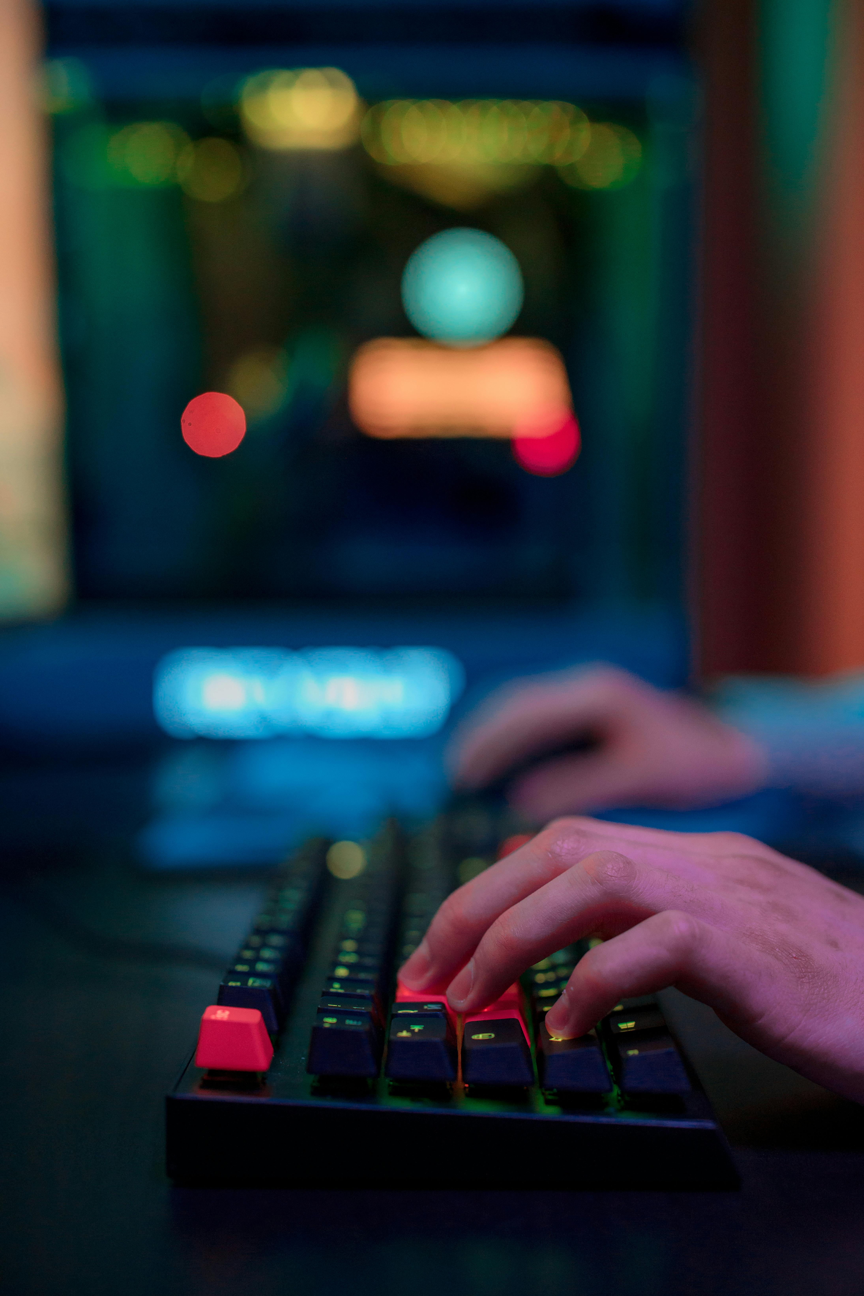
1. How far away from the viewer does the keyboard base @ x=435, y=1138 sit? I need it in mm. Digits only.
357
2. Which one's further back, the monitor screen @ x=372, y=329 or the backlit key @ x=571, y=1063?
monitor screen
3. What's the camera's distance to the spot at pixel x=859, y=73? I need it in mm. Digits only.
1067
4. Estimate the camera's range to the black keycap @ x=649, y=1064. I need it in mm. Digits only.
363
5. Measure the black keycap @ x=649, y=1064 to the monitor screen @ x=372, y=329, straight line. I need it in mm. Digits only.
660
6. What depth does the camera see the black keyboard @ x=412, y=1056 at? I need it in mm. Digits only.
363
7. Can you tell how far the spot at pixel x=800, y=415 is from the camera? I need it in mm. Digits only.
1110
